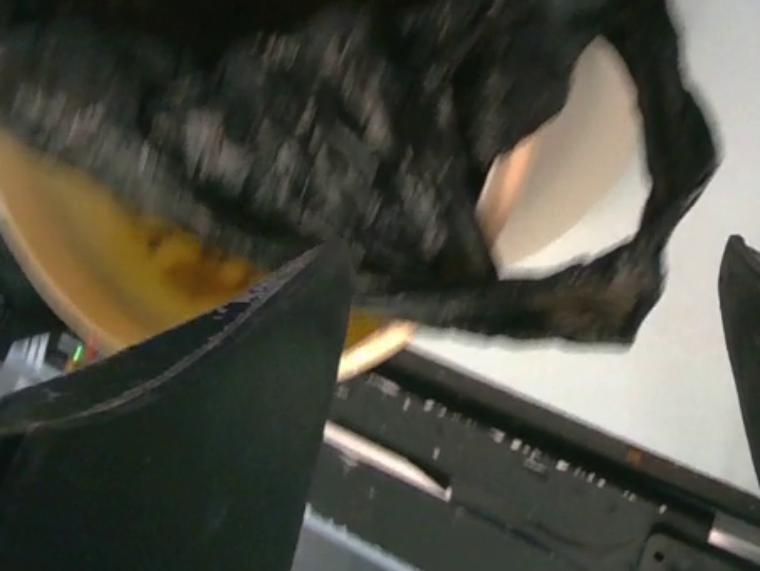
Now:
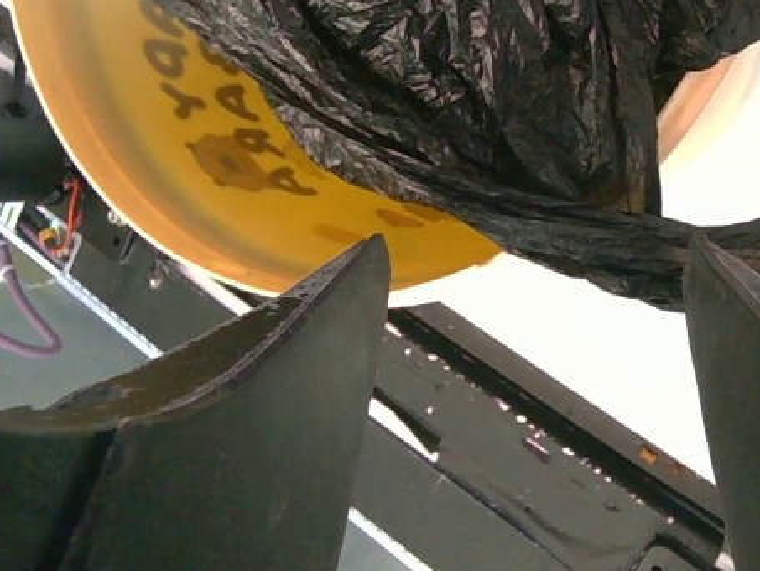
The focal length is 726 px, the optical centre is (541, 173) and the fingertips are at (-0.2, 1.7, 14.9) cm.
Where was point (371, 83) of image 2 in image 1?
[258, 220]
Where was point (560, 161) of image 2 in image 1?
[408, 252]
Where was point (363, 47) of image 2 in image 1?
[246, 198]
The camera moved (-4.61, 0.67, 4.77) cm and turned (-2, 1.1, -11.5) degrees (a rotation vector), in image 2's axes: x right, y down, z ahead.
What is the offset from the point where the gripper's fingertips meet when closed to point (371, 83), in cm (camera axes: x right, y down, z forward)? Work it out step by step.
In image 1: (258, 220)
Lens distortion: small
Corrected for the turn = (258, 220) rotated by (2, -1.1, 11.5) degrees = (241, 136)
Shift in x = 241 - 371 = -130 px
Pixels from centre = 241 - 541 = -300 px
Depth = (focal length × move right - pixels from centre × move ahead) / shift = (726 × (-4.61) - (-300) × 4.77) / (-130) = (-3346.86 - (-1431)) / (-130) = -1915.86 / (-130) = 14.7 cm
Right of the camera = (x - centre x) × depth / focal length = (371 - 541) × 14.7 / 726 = -3.4 cm
Down from the camera = (y - centre y) × depth / focal length = (83 - 173) × 14.7 / 726 = -1.8 cm
Offset = (right, down, depth) - fingertips = (-3.4, -1.8, 14.7) - (-0.2, 1.7, 14.9) = (-3.2, -3.5, -0.2) cm
Between the fingers? no
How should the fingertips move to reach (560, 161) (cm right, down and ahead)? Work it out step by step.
In image 1: (408, 252)
Lens distortion: small
Corrected for the turn = (408, 252) rotated by (2, -1.1, 11.5) degrees = (383, 197)
Shift in x = 383 - 560 = -177 px
Pixels from centre = 383 - 541 = -158 px
Depth = (focal length × move right - pixels from centre × move ahead) / shift = (726 × (-4.61) - (-158) × 4.77) / (-177) = (-3346.86 - (-753.66)) / (-177) = -2593.2 / (-177) = 14.7 cm
Right of the camera = (x - centre x) × depth / focal length = (560 - 541) × 14.7 / 726 = 0.4 cm
Down from the camera = (y - centre y) × depth / focal length = (161 - 173) × 14.7 / 726 = -0.2 cm
Offset = (right, down, depth) - fingertips = (0.4, -0.2, 14.7) - (-0.2, 1.7, 14.9) = (0.6, -1.9, -0.2) cm
Between the fingers? maybe
